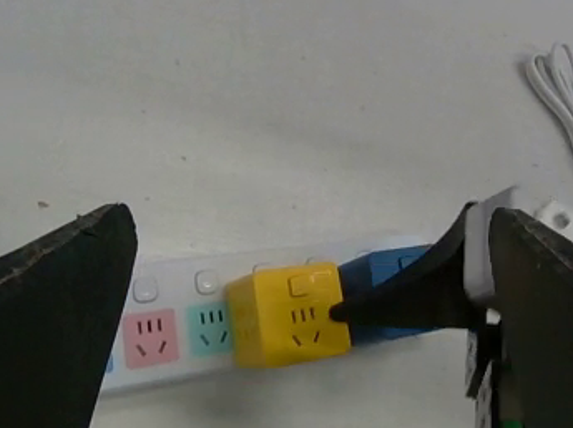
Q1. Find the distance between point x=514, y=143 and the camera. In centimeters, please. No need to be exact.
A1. 63 centimeters.

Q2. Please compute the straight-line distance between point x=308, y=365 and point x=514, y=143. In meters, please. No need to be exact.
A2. 0.31 meters.

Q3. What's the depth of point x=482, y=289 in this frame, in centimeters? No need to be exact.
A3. 23 centimeters.

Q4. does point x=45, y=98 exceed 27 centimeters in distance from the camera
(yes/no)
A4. Yes.

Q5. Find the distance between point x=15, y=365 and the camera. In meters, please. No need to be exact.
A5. 0.10 meters.

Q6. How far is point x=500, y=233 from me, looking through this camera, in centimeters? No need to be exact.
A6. 14 centimeters.

